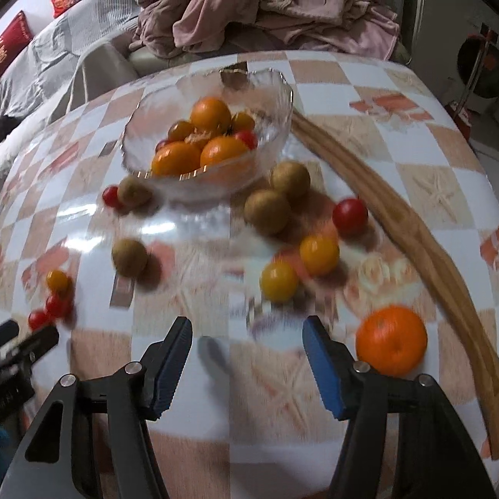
(1) Wider than 5 cm? I mean the kiwi at [266, 208].
(1) No
(2) Yes
Solution: (1)
(2) Do you know how wide the small orange-yellow round fruit at [319, 251] is?
(1) 2.2 cm
(2) 3.9 cm
Solution: (1)
(3) Could you tell me how far apart the kiwi at [266, 208] and the long wooden strip at [398, 219] really are?
(1) 49.0 cm
(2) 15.2 cm
(3) 8.5 cm
(4) 27.3 cm
Solution: (3)
